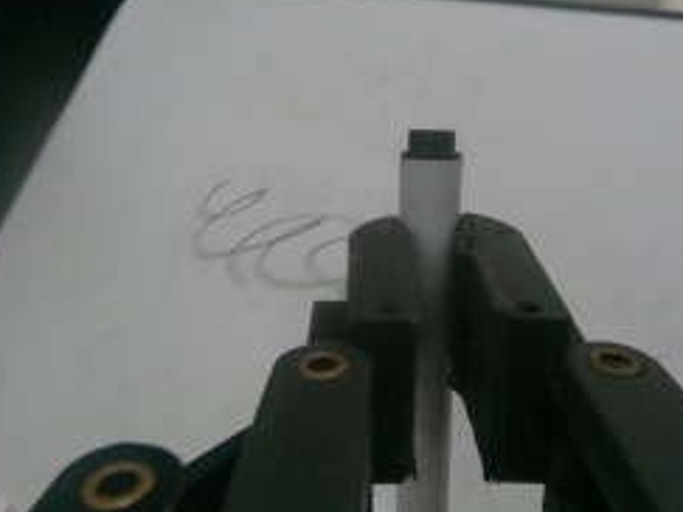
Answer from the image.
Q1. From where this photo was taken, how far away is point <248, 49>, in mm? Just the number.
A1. 320

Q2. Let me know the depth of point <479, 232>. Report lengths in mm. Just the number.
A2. 100

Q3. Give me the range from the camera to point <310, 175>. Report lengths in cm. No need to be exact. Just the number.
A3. 27

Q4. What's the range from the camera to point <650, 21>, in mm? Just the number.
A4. 221

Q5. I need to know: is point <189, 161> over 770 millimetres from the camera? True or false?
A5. false

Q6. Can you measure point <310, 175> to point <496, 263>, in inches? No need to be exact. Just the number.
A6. 8

